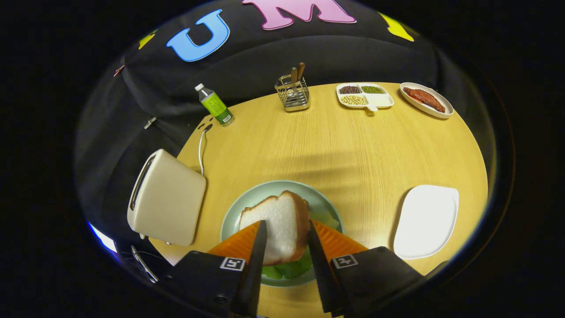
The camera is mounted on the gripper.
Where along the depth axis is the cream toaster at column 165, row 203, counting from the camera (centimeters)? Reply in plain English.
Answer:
The distance between the lens and the cream toaster at column 165, row 203 is 20.0cm.
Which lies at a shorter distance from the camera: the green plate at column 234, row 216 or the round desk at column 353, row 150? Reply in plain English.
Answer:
Looking at the green plate at column 234, row 216 and the round desk at column 353, row 150, what sits nearer the lens is the green plate.
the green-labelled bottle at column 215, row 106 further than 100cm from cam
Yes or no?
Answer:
no
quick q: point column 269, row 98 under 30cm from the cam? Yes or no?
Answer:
no
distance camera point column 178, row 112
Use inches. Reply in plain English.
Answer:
From where the picture was taken, point column 178, row 112 is about 26.0in away.
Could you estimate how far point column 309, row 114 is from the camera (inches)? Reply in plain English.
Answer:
From the lens, point column 309, row 114 is about 15.0in away.
